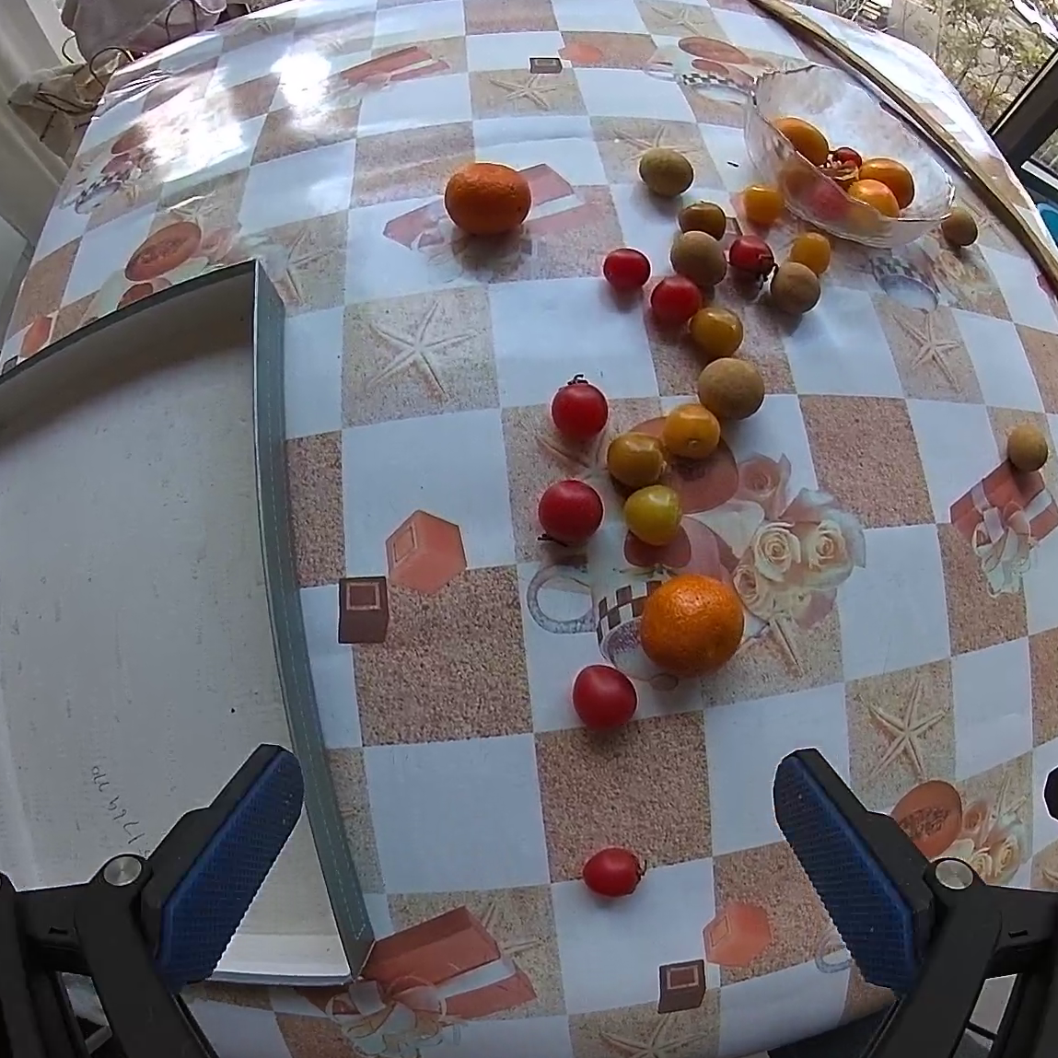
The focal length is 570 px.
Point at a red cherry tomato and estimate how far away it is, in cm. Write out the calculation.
Pixel: (577, 408)
Edge pixels: (558, 389), (599, 430)
Size in pixels = sqrt((599 - 558)^2 + (430 - 389)^2) = 58 px
True size ≈ 2.2 cm
Distance = focal length * true size / size in pixels = 570 * 2.2 / 58 = 21.6 cm
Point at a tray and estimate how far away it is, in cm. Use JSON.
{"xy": [127, 628], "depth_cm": 20.2}
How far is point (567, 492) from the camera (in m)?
0.201
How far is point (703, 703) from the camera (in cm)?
21.1
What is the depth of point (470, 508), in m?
0.217
